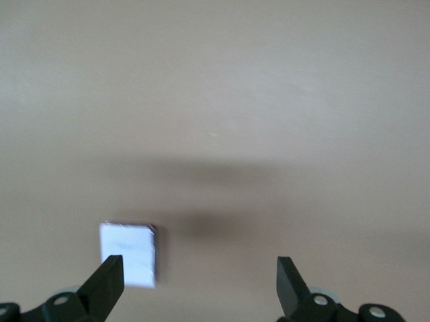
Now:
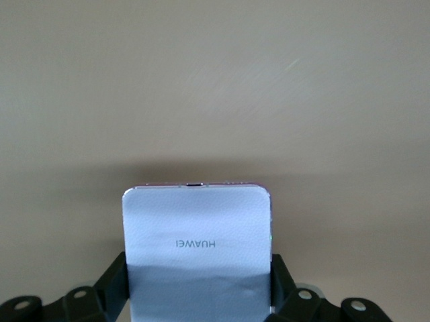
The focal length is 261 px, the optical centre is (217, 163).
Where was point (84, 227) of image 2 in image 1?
[88, 203]
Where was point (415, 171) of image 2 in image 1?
[276, 204]
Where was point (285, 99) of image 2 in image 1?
[204, 151]
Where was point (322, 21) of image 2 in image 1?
[229, 111]
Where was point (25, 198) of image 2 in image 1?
[60, 183]
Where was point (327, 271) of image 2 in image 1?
[218, 253]
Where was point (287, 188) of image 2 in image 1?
[200, 201]
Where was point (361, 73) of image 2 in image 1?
[249, 143]
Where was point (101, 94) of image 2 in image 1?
[106, 134]
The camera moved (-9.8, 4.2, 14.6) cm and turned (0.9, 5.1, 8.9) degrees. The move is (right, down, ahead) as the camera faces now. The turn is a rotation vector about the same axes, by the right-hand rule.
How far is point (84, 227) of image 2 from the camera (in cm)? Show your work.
Match in image 1: (88, 203)
Lens distortion: small
Without the rotation = (88, 203) rotated by (-0.9, -5.1, -8.9) degrees = (66, 232)
Parallax in x = 66 − 84 = -18 px
Pixels from centre = 66 − 217 = -151 px
Depth = (focal length × move right − pixels from centre × move ahead) / parallax = (261 × (-9.8) − (-151) × 14.6) / (-18) = (-2557.8 − (-2204.6)) / (-18) = -353.2 / (-18) = 19.6 cm
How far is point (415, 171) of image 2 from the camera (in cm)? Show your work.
Match in image 1: (276, 204)
Lens distortion: small
Without the rotation = (276, 204) rotated by (-0.9, -5.1, -8.9) degrees = (258, 200)
Parallax in x = 258 − 415 = -157 px
Pixels from centre = 258 − 217 = 41 px
Depth = (focal length × move right − pixels from centre × move ahead) / parallax = (261 × (-9.8) − 41 × 14.6) / (-157) = (-2557.8 − 598.6) / (-157) = -3156.4 / (-157) = 20.1 cm
